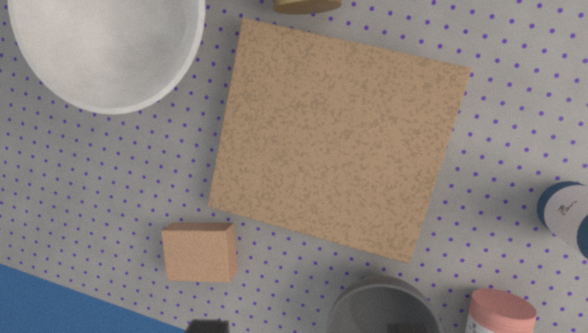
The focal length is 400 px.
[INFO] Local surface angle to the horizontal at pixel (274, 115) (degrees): 0
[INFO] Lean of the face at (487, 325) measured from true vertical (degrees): 49
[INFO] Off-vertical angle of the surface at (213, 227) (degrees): 0
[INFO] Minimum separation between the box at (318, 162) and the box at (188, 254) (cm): 1.7
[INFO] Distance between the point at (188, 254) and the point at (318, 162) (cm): 14.9
